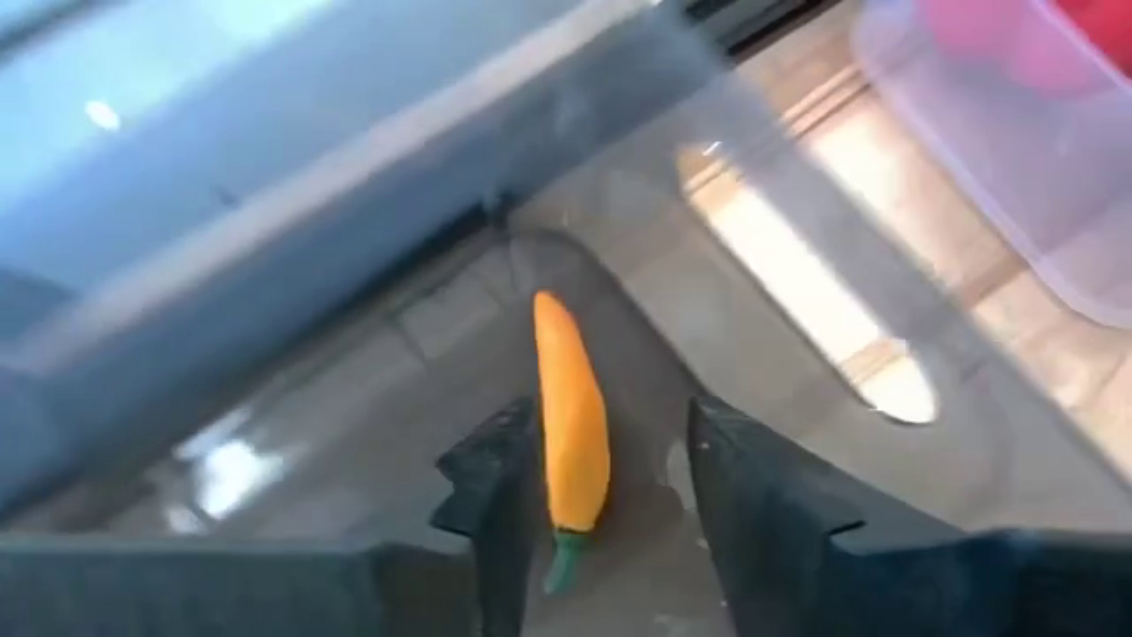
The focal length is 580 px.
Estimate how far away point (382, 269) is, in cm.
14.5
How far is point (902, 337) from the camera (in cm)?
14.7
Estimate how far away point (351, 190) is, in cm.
13.3
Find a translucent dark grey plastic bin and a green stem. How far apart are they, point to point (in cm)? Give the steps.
Translucent dark grey plastic bin: pixel (319, 303), depth ≈ 14.1 cm
Green stem: pixel (565, 560), depth ≈ 13.4 cm
Gap in the image plane ≈ 8.6 cm
Depth gap = 14.1 - 13.4 = 0.7 cm
Straight-line distance = √(gap in the image plane² + depth gap²) = √(8.6² + 0.7²) = 8.6 cm
